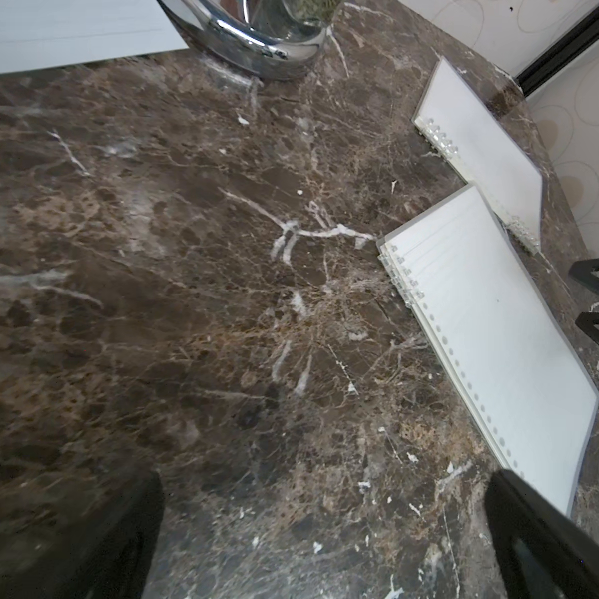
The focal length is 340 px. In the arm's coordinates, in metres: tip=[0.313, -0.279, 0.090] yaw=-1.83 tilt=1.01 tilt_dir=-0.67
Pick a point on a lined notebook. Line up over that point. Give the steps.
Lined notebook: at (520, 379)
Spot straight below the gripper: (231, 477)
Error right in the picture: about 0.258 m
Error up in the picture: about 0.069 m
Picture right, in the arm's axes = (cos(yaw), sin(yaw)) = (cos(-1.83), sin(-1.83)) = (-0.256, -0.967)
Picture up, in the arm's axes = (-sin(yaw), cos(yaw)) = (0.967, -0.256)
Move = error right * picture right + error up * picture up = 0.258 * (-0.256, -0.967) + 0.069 * (0.967, -0.256) = (0.001, -0.267) m
Goal = tip + move = (0.313, -0.279) + (0.001, -0.267) = (0.314, -0.546) m
Distance to move = sqrt(0.001^2 + (-0.267)^2) = 0.267 m
Lined up before moving (within 0.02 m)? 0.267 >= 0.02, so no
